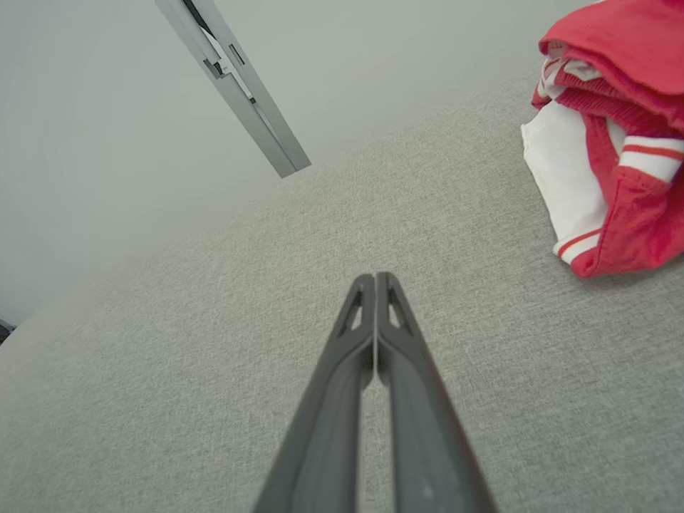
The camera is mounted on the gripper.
the spot at (551, 80) / the spot at (660, 382) distance (cm): 18.2
farther of the spot at (188, 172) and the spot at (551, 80): spot at (188, 172)
the spot at (660, 382) observed depth (cm): 13.0
the spot at (274, 351) distance from lens (cm): 23.3
the spot at (412, 257) depth from viewpoint (cm): 23.2
depth reading for the spot at (213, 100) (cm): 67.6
